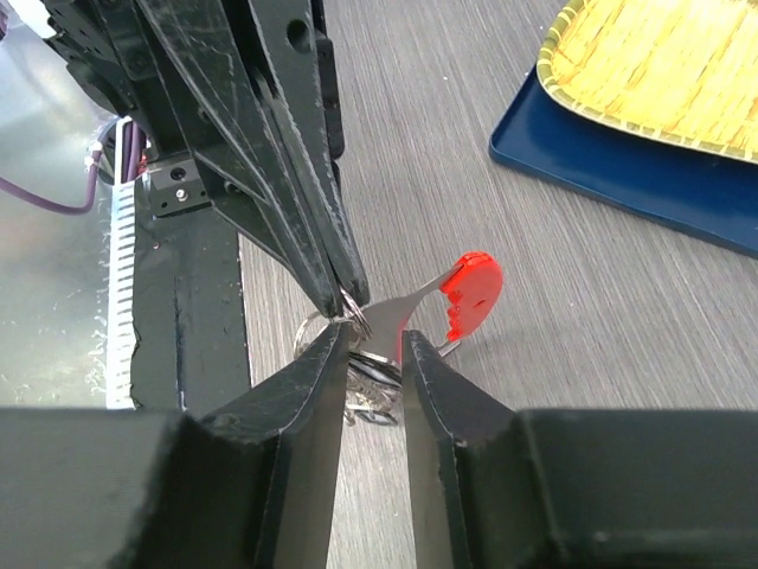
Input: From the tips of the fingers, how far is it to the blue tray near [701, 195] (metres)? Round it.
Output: 0.32 meters
